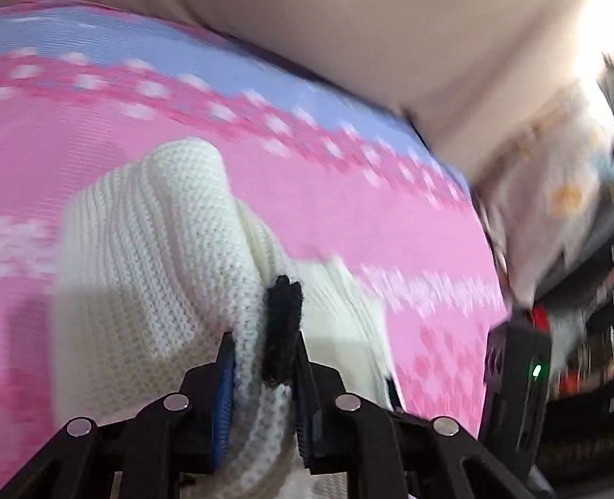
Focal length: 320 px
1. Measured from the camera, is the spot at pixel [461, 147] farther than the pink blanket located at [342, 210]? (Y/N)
Y
